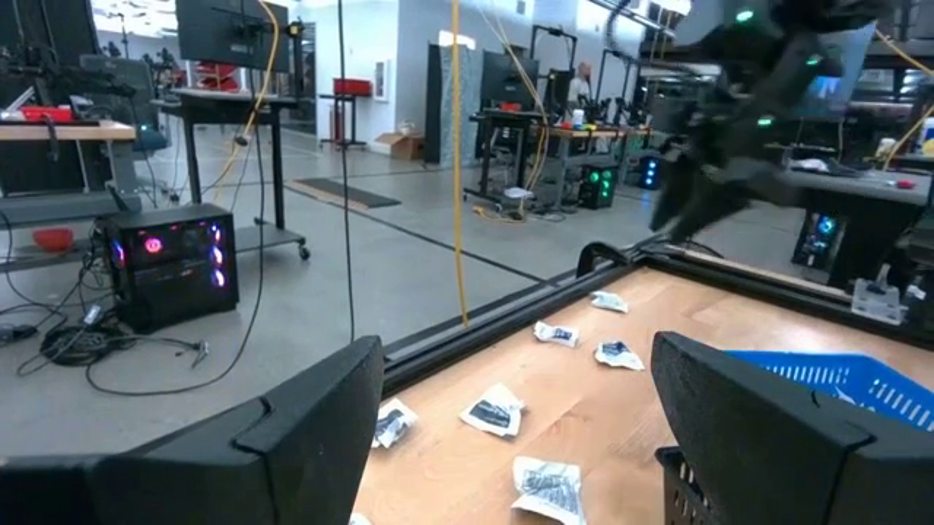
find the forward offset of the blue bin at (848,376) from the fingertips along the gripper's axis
Around 254 mm forward.
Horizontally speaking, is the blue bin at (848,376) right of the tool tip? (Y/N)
Y
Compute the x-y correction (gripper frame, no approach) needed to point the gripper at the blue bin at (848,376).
You'd move 317 mm right and 173 mm down.
